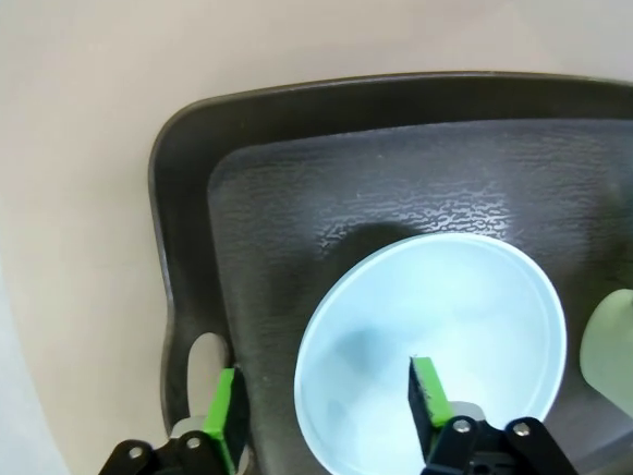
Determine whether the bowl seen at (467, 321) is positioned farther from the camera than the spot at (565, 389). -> no
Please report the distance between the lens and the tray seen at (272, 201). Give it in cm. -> 17.1
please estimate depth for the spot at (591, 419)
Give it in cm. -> 20.9
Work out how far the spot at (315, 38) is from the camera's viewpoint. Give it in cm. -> 17.6
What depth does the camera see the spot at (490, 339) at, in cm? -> 17.0
